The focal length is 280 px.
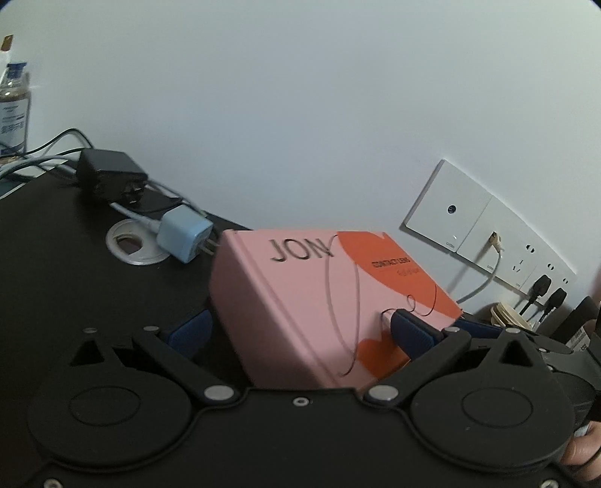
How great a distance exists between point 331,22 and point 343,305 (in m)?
0.26

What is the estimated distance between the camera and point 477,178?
0.28 meters

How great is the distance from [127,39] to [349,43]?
0.25 m

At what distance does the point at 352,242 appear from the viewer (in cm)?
21.0

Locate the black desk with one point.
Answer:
(56, 262)

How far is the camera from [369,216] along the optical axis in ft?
1.02

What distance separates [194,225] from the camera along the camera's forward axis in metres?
0.20

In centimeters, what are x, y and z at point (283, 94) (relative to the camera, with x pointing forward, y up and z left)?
(24.9, 14.9, 1.8)

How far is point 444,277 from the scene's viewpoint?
349 mm

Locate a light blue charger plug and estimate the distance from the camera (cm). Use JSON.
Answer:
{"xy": [184, 234], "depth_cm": 19.3}

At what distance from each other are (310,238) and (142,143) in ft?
0.77

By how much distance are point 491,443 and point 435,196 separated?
0.30 m

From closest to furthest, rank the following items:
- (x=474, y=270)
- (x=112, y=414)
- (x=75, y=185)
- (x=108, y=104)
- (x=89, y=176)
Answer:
1. (x=112, y=414)
2. (x=89, y=176)
3. (x=75, y=185)
4. (x=108, y=104)
5. (x=474, y=270)

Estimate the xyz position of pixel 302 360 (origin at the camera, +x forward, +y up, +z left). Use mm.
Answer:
(119, -52, -1)

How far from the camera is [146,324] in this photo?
0.15 m

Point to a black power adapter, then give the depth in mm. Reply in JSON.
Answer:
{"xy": [109, 174], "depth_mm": 195}

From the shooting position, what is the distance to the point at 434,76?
0.23 m

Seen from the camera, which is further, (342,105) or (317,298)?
(342,105)

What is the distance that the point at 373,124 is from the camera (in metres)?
0.26

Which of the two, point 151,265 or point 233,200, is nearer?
point 151,265
